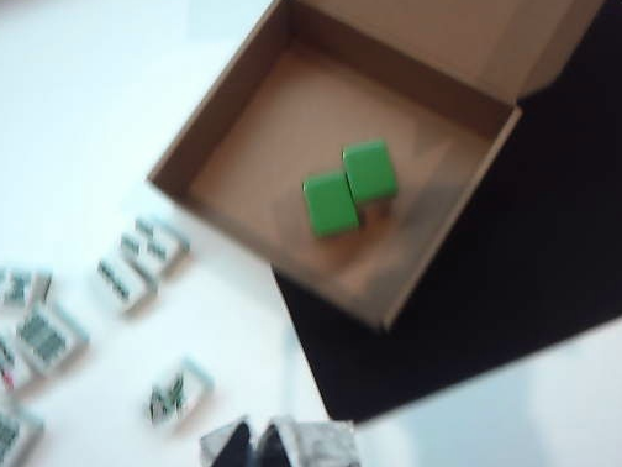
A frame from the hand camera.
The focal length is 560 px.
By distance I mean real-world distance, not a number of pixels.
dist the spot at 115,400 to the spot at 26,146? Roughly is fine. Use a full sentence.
The actual distance between the spot at 115,400 and the spot at 26,146 is close to 229mm.
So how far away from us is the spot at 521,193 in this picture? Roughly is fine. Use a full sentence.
The distance between the lens and the spot at 521,193 is 438mm.
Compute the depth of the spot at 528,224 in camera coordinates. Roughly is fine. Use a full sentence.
The z-distance from the camera to the spot at 528,224 is 432mm.
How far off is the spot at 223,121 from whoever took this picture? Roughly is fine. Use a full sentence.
The spot at 223,121 sits 447mm from the camera.
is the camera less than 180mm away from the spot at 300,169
nope
